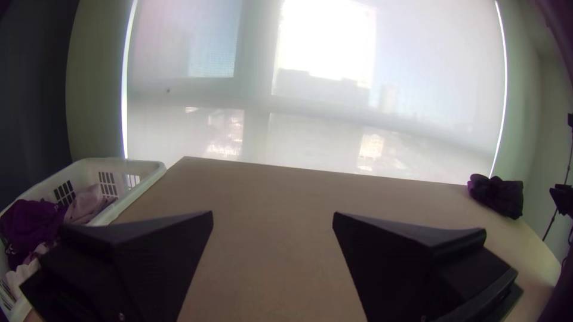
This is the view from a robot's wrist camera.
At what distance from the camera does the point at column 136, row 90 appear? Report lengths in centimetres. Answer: Around 62.7 cm.
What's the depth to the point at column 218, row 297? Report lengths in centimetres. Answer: I'd say 17.5 cm.
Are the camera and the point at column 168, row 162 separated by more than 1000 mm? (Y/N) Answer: N
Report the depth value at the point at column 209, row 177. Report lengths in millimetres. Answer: That's 427 mm.
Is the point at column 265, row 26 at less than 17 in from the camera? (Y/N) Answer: N
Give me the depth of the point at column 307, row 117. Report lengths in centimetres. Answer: 64.1 cm from the camera.
